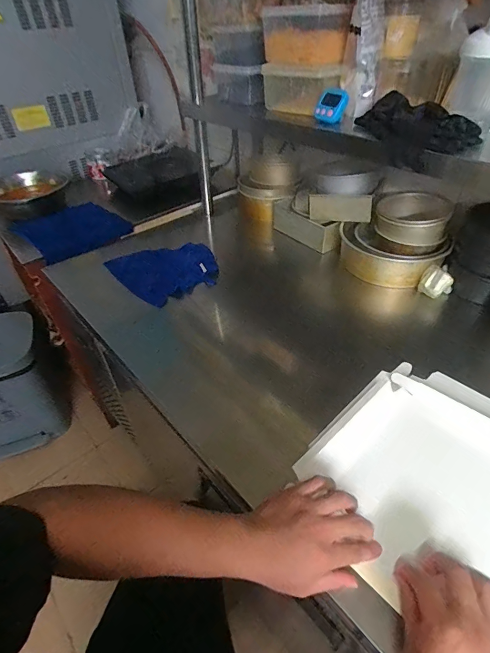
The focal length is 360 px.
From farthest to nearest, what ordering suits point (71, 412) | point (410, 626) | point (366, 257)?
point (71, 412), point (366, 257), point (410, 626)

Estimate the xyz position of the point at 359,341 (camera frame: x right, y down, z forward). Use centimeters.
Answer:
(33.2, 4.2, 105.0)

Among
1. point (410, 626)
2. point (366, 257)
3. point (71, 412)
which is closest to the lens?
point (410, 626)

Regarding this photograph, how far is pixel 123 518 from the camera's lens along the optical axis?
410 millimetres

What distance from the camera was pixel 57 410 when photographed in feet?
4.478

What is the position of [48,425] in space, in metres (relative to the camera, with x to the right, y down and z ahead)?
(-0.752, 0.379, 1.385)

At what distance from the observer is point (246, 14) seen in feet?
2.581

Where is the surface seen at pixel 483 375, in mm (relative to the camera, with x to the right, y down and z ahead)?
(527, 109, 799)

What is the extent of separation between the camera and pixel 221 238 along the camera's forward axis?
149.3 cm

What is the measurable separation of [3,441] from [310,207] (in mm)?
1360

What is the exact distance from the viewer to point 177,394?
4.985 feet

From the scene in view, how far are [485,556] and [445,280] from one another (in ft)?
1.692

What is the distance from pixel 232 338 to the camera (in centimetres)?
159.1

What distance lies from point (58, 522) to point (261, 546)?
21.8 centimetres

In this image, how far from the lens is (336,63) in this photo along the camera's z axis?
72.8 cm

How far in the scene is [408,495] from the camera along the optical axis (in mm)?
481

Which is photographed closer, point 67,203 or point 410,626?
point 410,626

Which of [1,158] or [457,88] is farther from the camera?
[1,158]

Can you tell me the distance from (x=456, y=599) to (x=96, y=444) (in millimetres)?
1344

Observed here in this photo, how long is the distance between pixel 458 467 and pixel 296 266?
1014mm

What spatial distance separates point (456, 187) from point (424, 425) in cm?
60.0

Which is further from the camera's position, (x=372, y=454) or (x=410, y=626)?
(x=372, y=454)

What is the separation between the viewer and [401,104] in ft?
2.260
